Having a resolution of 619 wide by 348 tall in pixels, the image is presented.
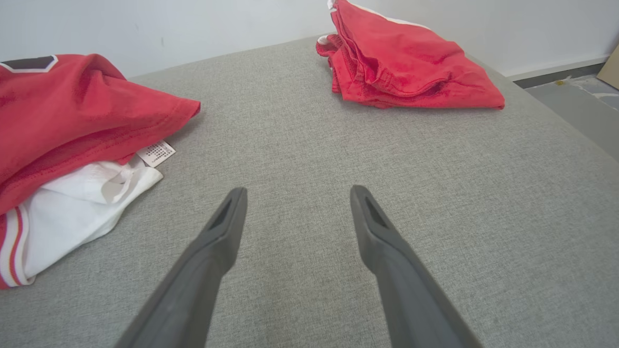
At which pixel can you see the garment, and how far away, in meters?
[49, 115], 0.179 meters

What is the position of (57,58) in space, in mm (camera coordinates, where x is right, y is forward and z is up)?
(-215, 213, 99)

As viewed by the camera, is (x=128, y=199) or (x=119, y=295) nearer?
(x=119, y=295)

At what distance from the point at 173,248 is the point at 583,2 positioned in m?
1.04

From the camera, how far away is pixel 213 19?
520mm

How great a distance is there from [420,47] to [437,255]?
22.9 cm

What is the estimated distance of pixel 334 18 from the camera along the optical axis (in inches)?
11.22

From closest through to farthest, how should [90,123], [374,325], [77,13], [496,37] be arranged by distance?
[374,325] → [90,123] → [77,13] → [496,37]

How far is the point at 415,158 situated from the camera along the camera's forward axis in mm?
217

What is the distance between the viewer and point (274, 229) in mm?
186

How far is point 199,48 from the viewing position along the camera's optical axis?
54.8cm

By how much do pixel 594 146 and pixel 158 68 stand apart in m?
0.70

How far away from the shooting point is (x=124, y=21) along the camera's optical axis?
1.605 feet

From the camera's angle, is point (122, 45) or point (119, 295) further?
point (122, 45)

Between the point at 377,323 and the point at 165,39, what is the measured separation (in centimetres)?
61.9

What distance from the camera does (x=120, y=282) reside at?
0.558ft

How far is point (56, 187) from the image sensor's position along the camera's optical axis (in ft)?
0.62

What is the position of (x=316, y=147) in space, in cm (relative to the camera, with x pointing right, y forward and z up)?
(0.6, 23.3, 2.4)
